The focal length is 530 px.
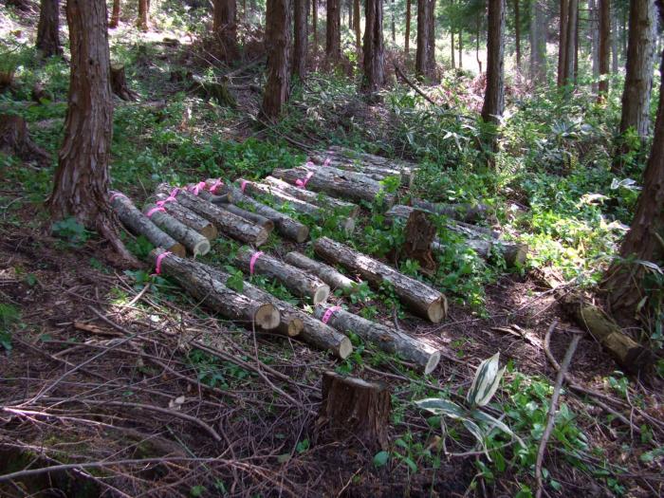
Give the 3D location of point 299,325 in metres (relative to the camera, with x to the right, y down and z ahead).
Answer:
(-0.29, 0.67, 4.66)

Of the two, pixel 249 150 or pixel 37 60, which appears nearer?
pixel 249 150

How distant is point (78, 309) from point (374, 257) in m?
3.28

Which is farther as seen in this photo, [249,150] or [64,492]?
[249,150]

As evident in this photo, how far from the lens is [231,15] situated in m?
15.5

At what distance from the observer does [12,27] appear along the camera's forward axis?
15828 mm

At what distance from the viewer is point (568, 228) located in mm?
6773

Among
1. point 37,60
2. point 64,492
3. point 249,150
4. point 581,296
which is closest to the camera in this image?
point 64,492

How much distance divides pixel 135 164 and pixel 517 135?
6.47 meters

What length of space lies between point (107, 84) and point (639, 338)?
591 cm

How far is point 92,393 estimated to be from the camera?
3.55 meters

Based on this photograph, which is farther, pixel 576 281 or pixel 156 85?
pixel 156 85

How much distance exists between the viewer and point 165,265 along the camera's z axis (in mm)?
5332

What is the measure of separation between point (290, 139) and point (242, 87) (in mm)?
3828

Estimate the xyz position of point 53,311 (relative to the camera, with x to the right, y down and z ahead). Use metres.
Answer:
(-2.32, 0.52, 4.45)

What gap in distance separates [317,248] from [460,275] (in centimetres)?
165

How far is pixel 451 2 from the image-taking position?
26.1m

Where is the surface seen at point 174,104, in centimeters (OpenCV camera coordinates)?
(-322, -294, 1091)

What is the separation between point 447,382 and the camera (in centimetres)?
440

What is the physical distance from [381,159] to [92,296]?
232 inches

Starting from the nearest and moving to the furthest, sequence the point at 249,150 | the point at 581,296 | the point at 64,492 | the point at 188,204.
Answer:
the point at 64,492 < the point at 581,296 < the point at 188,204 < the point at 249,150

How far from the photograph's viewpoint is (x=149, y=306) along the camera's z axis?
15.8 ft

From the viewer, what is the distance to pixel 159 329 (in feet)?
14.4
